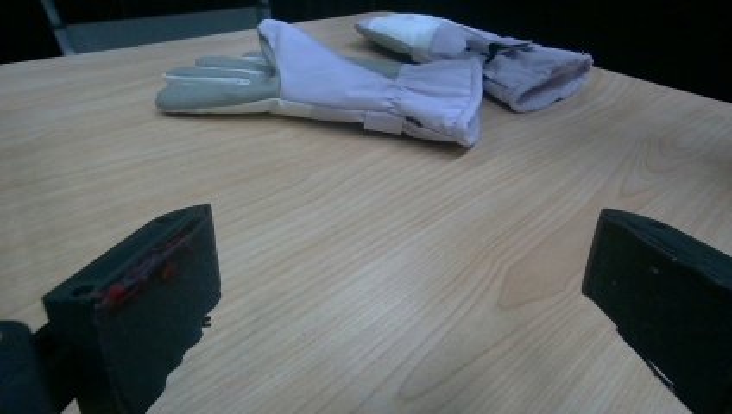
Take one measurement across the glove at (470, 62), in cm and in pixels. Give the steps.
Actual size ≈ 23.1 cm
Endpoints: (362, 36), (577, 89)
Size in pixels = √((577 − 362)² + (89 − 36)²) = 221 px
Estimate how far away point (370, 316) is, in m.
0.151
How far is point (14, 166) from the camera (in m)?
0.225
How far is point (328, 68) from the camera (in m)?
0.267
